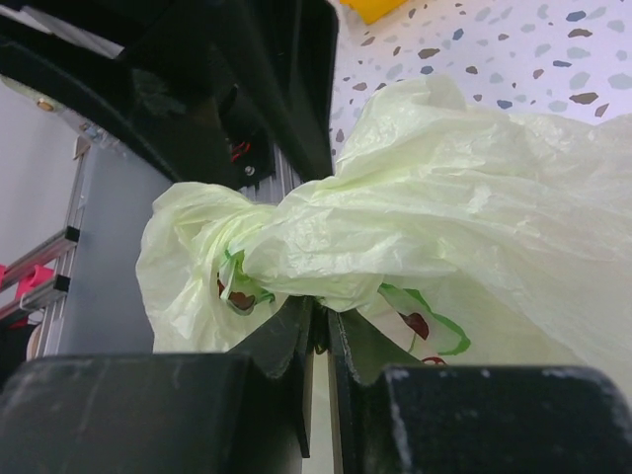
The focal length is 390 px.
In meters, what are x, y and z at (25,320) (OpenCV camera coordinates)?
(-0.625, 0.162, 0.803)

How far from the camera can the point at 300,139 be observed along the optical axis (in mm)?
146

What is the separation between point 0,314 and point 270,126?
3.151 ft

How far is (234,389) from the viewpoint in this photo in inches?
1.30

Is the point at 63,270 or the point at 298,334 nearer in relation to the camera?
the point at 298,334

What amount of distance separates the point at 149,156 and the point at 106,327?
556mm

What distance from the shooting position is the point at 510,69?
0.384 metres

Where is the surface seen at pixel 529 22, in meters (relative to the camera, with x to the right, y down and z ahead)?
(0.209, -0.224, 0.390)

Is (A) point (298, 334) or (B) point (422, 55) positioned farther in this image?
(B) point (422, 55)

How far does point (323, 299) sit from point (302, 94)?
0.083 m

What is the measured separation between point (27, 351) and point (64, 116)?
0.461 metres

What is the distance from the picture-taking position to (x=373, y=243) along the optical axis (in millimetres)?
134

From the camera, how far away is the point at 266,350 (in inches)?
3.31

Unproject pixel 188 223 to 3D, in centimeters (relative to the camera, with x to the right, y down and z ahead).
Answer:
(-5.8, -0.8, 16.5)

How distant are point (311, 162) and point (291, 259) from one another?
4.2cm

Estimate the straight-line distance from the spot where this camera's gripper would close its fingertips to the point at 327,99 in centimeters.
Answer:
8.0

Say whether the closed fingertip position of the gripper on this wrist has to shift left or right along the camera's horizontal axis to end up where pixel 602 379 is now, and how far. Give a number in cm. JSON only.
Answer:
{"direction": "right", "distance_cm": 2.6}

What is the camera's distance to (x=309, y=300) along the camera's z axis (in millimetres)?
124

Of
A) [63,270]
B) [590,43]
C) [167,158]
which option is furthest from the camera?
[63,270]

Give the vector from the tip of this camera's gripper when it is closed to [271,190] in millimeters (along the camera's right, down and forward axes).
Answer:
(-68, -88, 364)

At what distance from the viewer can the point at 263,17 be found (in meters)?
0.142

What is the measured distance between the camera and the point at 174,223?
0.547ft

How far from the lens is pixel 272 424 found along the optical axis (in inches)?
2.07

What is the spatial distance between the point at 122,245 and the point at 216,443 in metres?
0.733

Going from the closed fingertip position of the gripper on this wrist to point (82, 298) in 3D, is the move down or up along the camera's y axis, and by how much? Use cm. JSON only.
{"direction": "down", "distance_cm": 8.2}

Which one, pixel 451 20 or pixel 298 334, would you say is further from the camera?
pixel 451 20

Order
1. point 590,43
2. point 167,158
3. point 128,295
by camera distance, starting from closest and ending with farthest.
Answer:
point 167,158
point 590,43
point 128,295
